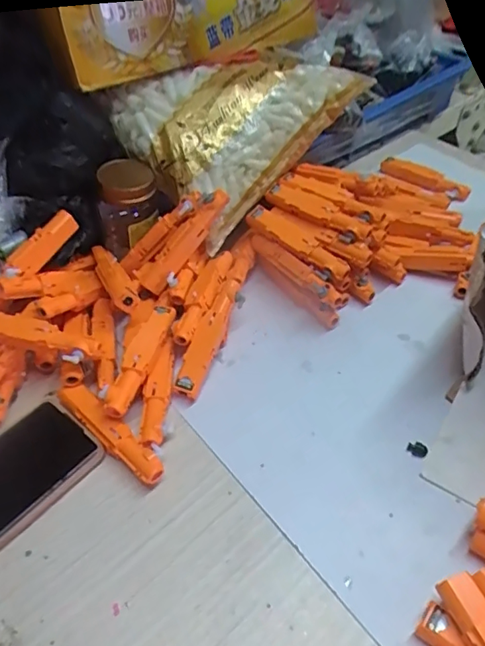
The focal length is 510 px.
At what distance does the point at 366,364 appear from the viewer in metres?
0.47

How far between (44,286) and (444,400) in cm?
36.8

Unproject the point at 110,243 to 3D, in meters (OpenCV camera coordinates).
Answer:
(-0.141, -0.085, 0.546)

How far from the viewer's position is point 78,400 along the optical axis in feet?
1.40

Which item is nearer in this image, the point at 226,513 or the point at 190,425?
the point at 226,513

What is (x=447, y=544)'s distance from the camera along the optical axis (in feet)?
1.20

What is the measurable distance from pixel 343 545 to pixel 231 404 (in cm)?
14.4

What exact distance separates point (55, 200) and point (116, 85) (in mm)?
143

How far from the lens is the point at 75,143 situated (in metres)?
0.49

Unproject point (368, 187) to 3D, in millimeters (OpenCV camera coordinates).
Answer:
(134, -145, 549)

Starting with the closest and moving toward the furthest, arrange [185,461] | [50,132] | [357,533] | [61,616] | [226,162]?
[61,616]
[357,533]
[185,461]
[50,132]
[226,162]

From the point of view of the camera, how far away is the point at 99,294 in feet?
1.62

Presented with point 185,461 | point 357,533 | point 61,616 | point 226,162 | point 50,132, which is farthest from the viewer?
point 226,162

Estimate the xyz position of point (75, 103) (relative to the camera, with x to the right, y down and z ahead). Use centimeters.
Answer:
(-16.5, -21.8, 50.8)

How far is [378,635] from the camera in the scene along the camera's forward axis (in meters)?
0.33

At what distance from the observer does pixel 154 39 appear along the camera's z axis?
20.98 inches

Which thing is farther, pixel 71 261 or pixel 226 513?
pixel 71 261

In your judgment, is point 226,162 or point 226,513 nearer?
point 226,513

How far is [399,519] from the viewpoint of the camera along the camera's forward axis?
37.9cm

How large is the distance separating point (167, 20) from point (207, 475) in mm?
451

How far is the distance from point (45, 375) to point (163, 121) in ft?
0.94

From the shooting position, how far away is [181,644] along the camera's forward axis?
0.32 meters

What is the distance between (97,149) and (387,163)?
393mm
